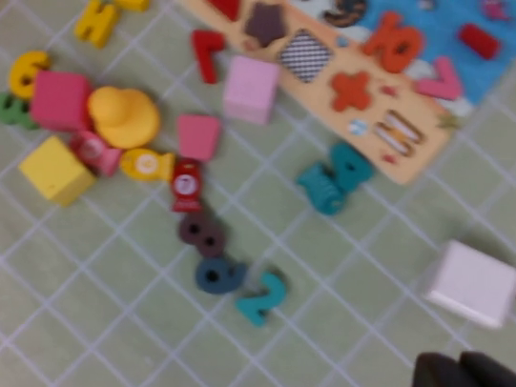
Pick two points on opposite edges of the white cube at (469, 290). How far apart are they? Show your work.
Actual size ≈ 4.9 cm
Edges: (459, 314), (486, 255)
Size in the image = √((486 − 459)² + (314 − 255)²) = 65 px
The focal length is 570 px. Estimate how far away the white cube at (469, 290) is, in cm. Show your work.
Depth = focal length × actual size / size in the image = 570 × 4.9 / 65 = 43.0 cm
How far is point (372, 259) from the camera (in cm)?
45.2
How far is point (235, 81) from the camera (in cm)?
44.0
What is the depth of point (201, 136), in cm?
45.0
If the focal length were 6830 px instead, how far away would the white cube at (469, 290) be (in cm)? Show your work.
Depth = focal length × actual size / size in the image = 6830 × 4.9 / 65 = 514.9 cm
